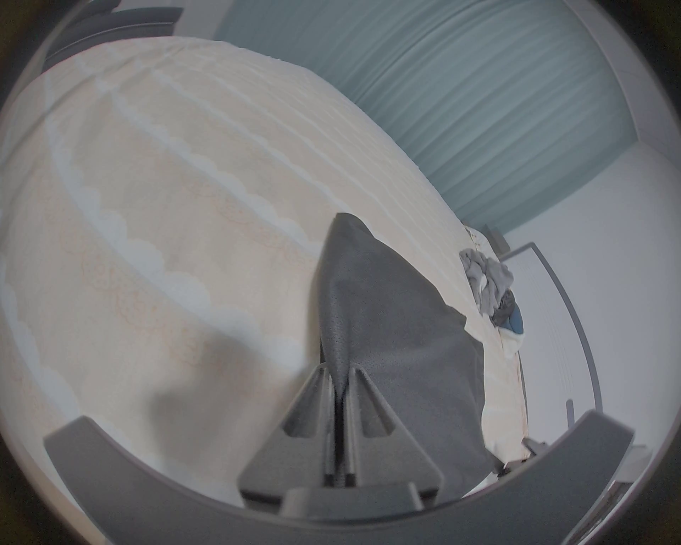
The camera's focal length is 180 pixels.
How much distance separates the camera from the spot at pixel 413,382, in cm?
Approximately 12.8 centimetres.

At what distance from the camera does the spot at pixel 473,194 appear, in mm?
Approximately 1232 millimetres.

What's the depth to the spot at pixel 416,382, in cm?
Approximately 13.0 centimetres.

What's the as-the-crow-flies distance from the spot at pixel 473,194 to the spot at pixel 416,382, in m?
Approximately 1.678 metres.

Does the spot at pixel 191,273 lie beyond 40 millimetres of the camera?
Yes.

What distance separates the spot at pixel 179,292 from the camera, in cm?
Approximately 6.8 centimetres.

